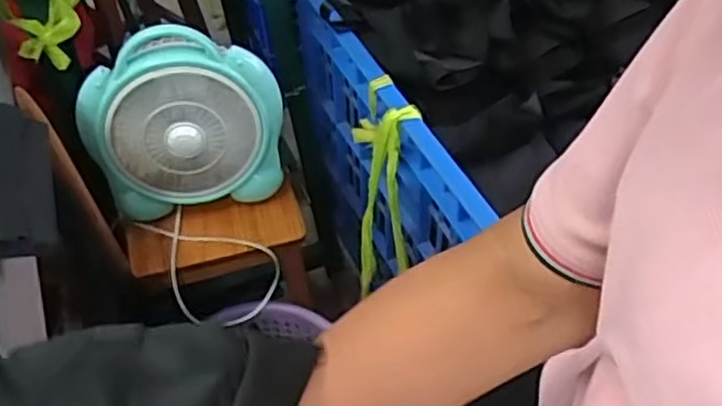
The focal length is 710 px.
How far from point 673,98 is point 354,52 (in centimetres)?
67.6

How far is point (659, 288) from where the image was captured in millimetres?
256

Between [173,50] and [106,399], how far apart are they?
21.75 inches

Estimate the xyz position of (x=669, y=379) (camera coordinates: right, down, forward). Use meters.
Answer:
(0.107, 0.061, 0.253)

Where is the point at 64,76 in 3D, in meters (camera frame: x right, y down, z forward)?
(-0.375, -0.160, 0.870)

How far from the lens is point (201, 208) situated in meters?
0.916

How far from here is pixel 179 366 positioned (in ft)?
1.113

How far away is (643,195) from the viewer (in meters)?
0.262

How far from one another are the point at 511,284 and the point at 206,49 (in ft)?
1.775

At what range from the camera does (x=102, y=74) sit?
0.792 m

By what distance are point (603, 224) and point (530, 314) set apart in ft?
0.253

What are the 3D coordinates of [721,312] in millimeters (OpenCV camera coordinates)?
(115, 35, 232)

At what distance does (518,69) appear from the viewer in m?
0.946

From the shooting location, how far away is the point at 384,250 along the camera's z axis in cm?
109.3

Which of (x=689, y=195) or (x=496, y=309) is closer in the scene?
(x=689, y=195)

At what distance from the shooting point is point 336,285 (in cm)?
129.2

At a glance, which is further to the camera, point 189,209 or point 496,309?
point 189,209

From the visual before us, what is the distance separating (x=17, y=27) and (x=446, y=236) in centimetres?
56.1

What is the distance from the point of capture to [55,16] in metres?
0.789

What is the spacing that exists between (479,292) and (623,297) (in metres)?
0.105

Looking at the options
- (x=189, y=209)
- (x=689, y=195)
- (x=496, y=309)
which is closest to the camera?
(x=689, y=195)

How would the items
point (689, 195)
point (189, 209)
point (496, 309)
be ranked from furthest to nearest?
point (189, 209), point (496, 309), point (689, 195)
